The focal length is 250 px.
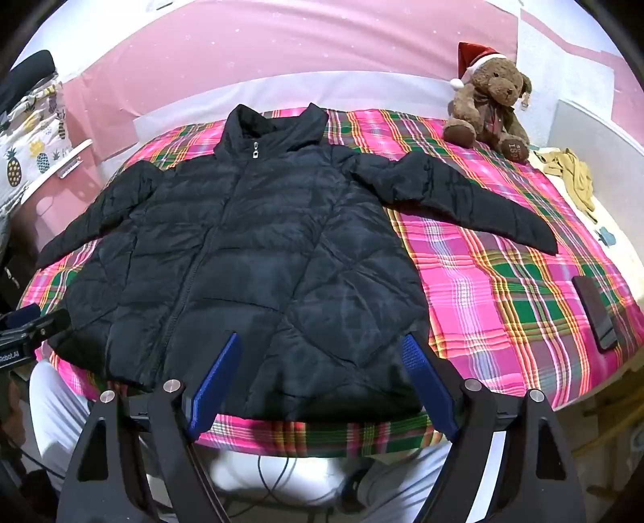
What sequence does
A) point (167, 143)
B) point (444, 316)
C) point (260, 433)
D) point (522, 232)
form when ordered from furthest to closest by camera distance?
point (167, 143) → point (522, 232) → point (444, 316) → point (260, 433)

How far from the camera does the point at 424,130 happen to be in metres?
0.662

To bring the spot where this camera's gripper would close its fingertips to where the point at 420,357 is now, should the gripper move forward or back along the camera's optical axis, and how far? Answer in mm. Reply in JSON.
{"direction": "back", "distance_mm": 35}

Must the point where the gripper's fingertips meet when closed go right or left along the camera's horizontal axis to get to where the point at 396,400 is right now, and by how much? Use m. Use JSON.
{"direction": "right", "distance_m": 0.058}

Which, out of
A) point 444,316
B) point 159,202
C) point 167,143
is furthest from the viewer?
point 167,143

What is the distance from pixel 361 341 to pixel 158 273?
0.246 m

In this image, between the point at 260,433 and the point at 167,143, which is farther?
the point at 167,143

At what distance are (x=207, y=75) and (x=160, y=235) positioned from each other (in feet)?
2.627

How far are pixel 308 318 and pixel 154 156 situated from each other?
2.605ft

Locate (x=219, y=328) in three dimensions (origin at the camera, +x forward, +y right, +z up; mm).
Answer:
(203, -89, -51)

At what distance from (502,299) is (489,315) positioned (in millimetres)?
37

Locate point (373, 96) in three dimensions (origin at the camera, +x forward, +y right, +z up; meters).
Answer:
(0.736, 0.197, 0.644)

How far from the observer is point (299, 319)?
0.688 feet

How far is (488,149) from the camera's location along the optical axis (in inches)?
24.78

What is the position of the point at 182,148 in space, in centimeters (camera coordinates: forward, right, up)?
(63.3, -44.1, 39.1)

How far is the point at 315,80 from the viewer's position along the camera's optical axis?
0.700 metres

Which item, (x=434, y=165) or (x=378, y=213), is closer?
(x=378, y=213)

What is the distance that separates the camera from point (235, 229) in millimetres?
307

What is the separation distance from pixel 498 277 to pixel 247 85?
0.971 m

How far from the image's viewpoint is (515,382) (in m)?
0.170

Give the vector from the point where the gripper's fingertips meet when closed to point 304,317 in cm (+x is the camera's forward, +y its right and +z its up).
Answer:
(8.2, -1.5, -0.4)

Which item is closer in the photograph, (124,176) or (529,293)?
(529,293)

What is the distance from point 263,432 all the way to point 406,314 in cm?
15.9

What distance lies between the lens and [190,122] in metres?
0.794

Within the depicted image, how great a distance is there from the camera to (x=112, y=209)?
1.158 ft

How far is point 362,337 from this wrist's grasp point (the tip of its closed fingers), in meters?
0.073

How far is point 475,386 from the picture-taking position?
69mm
